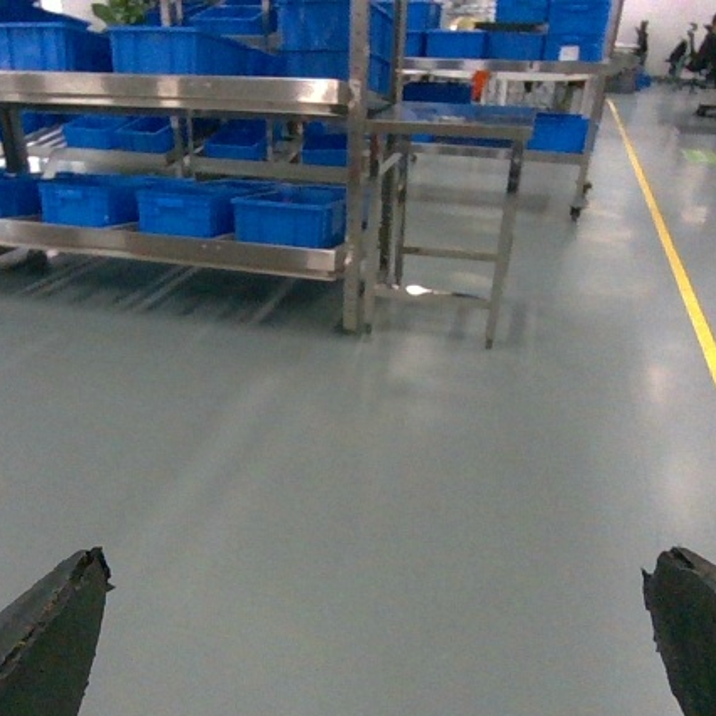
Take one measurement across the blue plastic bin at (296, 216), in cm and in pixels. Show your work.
Physical span ~ 39.2 cm
Opposite edges: (236, 216), (345, 216)
Span in pixels = 345 - 236 = 109 px
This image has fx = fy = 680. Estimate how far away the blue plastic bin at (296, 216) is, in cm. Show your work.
Depth = focal length * physical span / span in pixels = 680 * 39.2 / 109 = 244.6 cm
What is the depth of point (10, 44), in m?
2.38
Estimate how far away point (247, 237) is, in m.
2.40
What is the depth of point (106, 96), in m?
2.27
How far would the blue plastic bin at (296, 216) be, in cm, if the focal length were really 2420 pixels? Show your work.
Depth = focal length * physical span / span in pixels = 2420 * 39.2 / 109 = 870.3 cm
